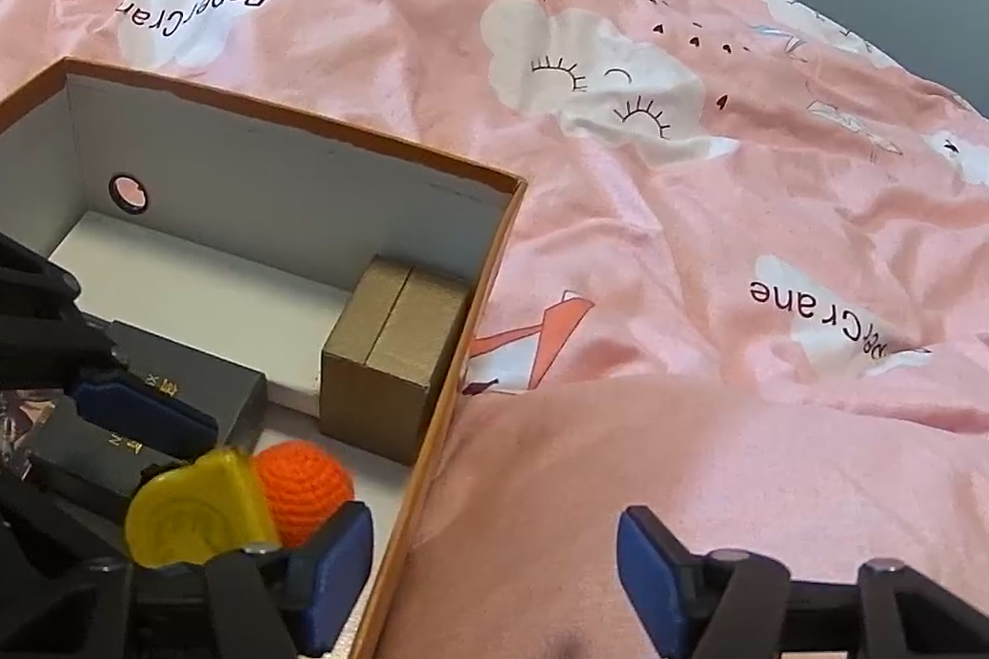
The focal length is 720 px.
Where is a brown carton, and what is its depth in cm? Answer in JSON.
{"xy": [391, 347], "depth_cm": 26.7}
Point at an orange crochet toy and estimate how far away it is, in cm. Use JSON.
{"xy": [306, 484], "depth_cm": 22.7}
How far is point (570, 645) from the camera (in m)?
0.190
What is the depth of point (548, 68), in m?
0.551
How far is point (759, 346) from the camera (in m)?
0.403
